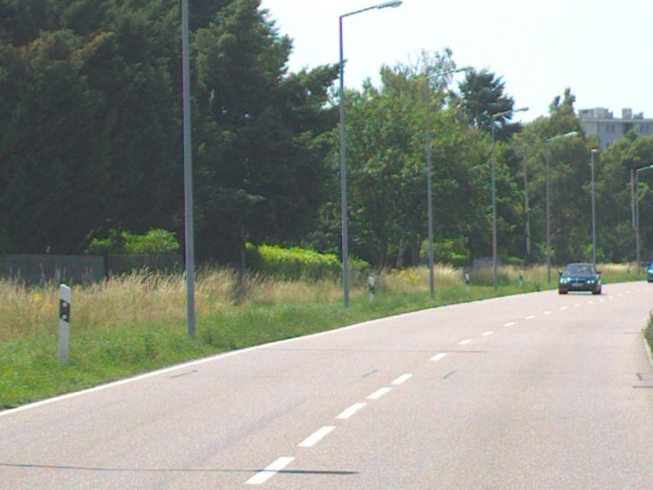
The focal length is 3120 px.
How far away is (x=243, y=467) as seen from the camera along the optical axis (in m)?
22.1

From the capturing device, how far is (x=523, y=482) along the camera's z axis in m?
20.6

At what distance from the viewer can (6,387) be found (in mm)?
32427

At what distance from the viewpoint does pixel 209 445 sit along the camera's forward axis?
2446 cm

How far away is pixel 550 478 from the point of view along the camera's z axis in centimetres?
2109

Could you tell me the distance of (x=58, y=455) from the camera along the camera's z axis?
23.2 meters

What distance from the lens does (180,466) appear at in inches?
871

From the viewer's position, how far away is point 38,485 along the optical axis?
20192 millimetres

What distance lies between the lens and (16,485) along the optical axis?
2018cm
